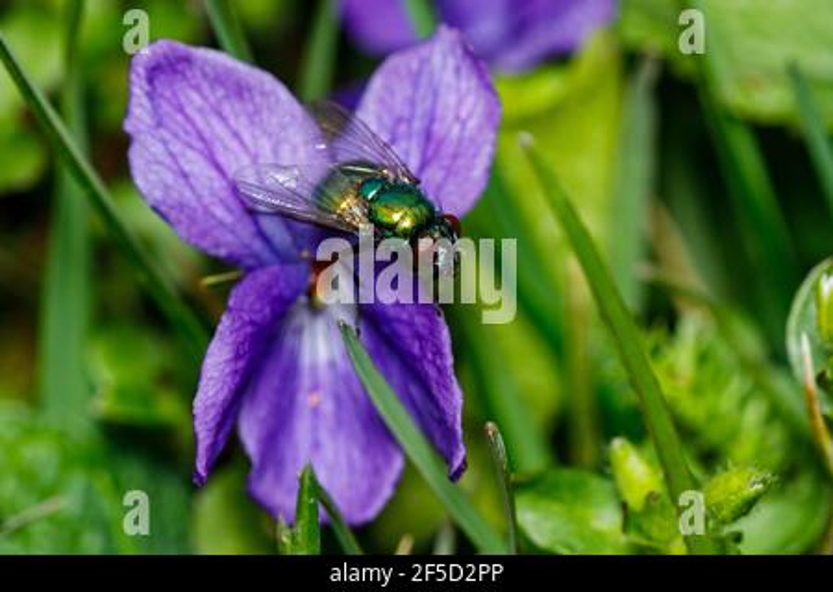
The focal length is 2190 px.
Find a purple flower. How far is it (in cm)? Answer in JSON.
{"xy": [273, 304], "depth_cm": 9.3}
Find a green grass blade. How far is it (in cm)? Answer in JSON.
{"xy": [622, 339], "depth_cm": 9.2}
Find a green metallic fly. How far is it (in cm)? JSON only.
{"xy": [354, 187], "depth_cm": 9.2}
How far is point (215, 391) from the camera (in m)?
0.087
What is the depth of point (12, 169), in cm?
12.2
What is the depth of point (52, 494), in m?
0.104
